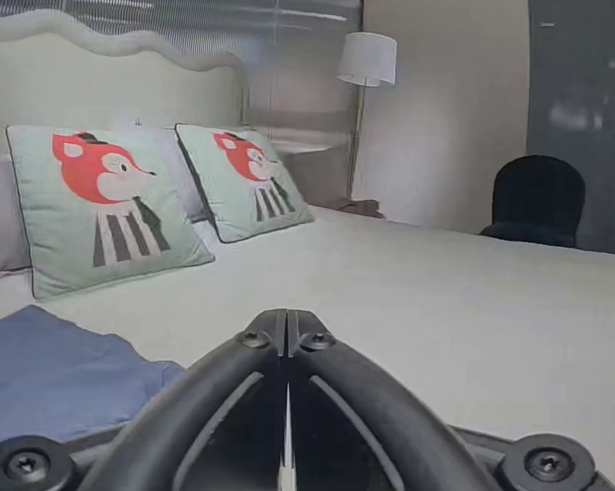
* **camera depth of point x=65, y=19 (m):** 0.8
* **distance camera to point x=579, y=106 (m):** 2.1
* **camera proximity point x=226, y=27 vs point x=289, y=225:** point x=289, y=225
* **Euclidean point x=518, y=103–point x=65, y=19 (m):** 2.7
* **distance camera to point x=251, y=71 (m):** 1.7
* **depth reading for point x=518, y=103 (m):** 2.3
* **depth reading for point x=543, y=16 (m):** 2.0
